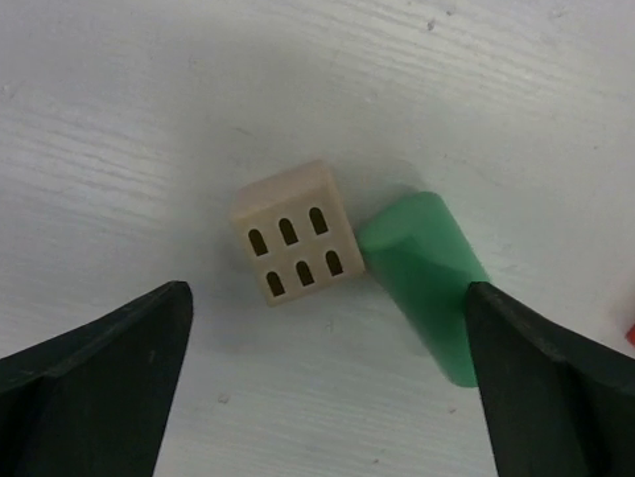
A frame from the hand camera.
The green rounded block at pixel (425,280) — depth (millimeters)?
146 mm or so.
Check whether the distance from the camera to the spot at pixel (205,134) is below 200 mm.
Yes.
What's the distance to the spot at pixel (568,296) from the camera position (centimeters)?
Depth: 18.0 cm.
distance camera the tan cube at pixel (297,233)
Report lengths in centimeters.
It's 14.2 cm away.
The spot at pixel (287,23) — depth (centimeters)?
I'd say 14.6 cm.
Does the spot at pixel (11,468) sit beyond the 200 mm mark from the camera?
No.
